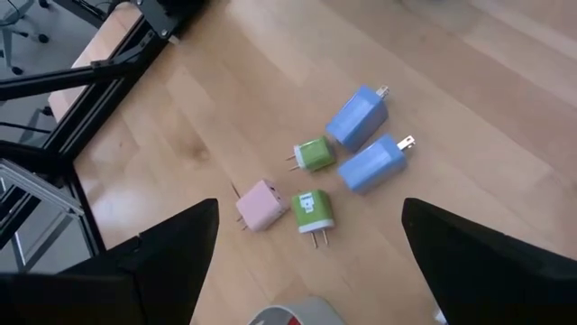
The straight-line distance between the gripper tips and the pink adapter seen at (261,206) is 213 millimeters.
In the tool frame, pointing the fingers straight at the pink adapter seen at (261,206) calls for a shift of 38 millimeters left and 101 millimeters down.
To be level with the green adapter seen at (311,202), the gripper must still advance 159 millimeters.
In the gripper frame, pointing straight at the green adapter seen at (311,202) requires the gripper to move down.
